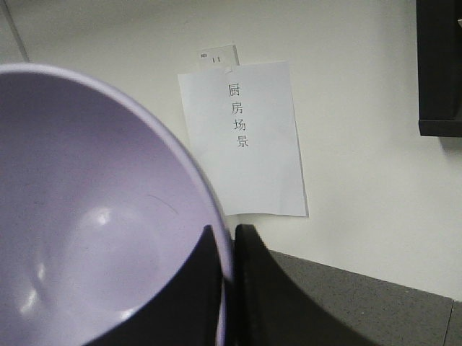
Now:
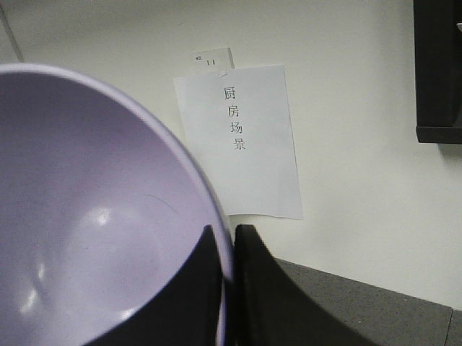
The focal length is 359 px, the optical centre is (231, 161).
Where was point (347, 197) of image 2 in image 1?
[350, 192]
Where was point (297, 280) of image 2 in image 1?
[301, 274]
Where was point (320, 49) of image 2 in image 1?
[324, 46]
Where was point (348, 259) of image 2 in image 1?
[350, 253]
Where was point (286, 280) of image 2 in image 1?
on the gripper
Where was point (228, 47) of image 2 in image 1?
[233, 44]
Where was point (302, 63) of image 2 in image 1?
[306, 60]
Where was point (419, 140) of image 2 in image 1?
[421, 134]
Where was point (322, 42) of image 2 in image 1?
[326, 39]
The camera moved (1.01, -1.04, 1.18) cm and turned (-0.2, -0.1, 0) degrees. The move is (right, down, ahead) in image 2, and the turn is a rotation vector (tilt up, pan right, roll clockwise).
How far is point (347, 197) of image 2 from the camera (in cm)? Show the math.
Same point in image 1: (350, 192)
Lens distortion: small
Corrected for the turn = (350, 192) rotated by (0.2, 0.1, 0) degrees = (351, 191)
Parallax in y = 191 - 197 = -6 px, too small to triangulate
Estimated depth: about 60.9 cm
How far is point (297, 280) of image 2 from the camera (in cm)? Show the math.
Same point in image 1: (301, 274)
Lens distortion: small
Corrected for the turn = (301, 274) rotated by (0.2, 0.1, 0) degrees = (302, 273)
Parallax in y = 273 - 280 = -7 px, too small to triangulate
Estimated depth: about 66.7 cm
